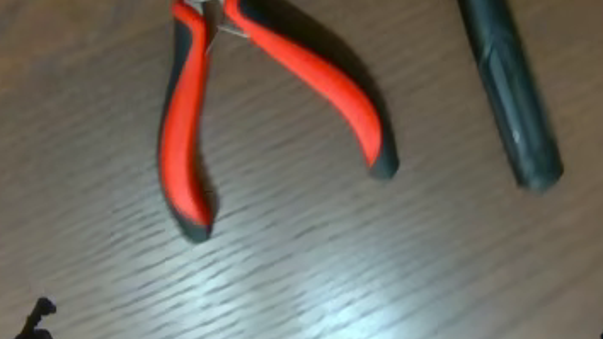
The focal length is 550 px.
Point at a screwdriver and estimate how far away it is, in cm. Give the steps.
Position in the image: (527, 135)
Endpoints: (468, 35), (512, 20)
Span in pixels = √((512 - 468)² + (35 - 20)²) = 46 px
Actual span ≈ 1.4 cm
Distance = focal length · actual span / span in pixels = 550 · 1.4 / 46 = 16.7 cm
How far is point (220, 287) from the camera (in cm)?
21.3
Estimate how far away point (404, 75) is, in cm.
18.7
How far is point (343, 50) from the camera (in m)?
0.183
